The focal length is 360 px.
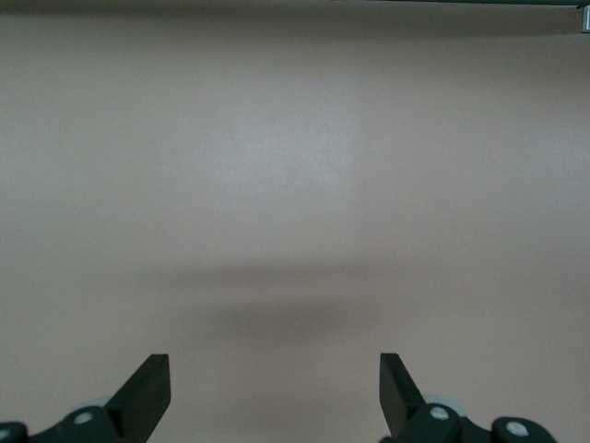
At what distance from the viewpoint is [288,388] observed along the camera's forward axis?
0.602 m

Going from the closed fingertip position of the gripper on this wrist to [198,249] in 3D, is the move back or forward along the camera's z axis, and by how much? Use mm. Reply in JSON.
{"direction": "forward", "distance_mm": 416}

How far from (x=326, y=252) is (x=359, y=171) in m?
0.143

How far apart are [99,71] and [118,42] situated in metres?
0.054

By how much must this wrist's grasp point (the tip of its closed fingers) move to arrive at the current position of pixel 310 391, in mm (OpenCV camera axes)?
(31, 220, 439)

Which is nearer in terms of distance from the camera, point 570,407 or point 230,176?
point 230,176

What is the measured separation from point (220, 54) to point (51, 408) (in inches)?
25.15

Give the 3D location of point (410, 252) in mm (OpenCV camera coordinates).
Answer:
(188, 45, 596)

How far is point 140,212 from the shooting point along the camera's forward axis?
57.2 centimetres

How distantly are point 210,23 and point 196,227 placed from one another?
322mm

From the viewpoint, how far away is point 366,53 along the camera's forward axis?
571 millimetres

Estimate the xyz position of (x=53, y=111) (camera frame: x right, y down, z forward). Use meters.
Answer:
(-0.383, -0.179, 0.556)

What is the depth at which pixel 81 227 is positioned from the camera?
56.9 centimetres

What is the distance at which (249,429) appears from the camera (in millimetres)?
604

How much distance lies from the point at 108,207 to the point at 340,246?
380mm

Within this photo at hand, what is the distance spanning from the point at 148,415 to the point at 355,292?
491 mm

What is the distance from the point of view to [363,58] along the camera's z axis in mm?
571

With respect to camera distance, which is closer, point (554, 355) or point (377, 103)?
point (377, 103)

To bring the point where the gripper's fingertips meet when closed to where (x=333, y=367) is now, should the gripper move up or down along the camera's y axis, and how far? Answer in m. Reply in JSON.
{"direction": "down", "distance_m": 0.178}

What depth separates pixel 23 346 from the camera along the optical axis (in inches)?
22.73

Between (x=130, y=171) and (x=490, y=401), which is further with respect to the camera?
(x=490, y=401)

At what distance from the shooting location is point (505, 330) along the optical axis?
0.612 meters

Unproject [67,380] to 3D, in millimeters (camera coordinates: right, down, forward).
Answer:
(-380, 256, 584)

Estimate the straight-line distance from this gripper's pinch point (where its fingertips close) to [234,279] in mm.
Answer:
432

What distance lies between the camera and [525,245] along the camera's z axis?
1.980 feet
